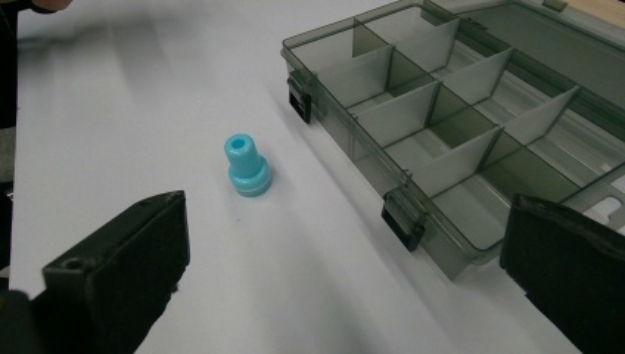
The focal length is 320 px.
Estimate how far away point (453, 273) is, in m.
0.16
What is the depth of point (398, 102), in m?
0.19
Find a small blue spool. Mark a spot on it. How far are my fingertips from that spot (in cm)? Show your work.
Where the fingertips would meet: pixel (337, 195), depth ≈ 11.2 cm
Small blue spool: pixel (248, 171), depth ≈ 19.4 cm
Forward = object depth − fingertip depth = 19.4 − 11.2 = 8.2 cm
Right of the fingertips ≈ -4.7 cm
Down from the fingertips ≈ -1.0 cm
Total distance = √(forward² + right² + down²) = √(8.2² + (-4.7)² + (-1.0)²) = 9.5 cm
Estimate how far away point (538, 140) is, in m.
0.22
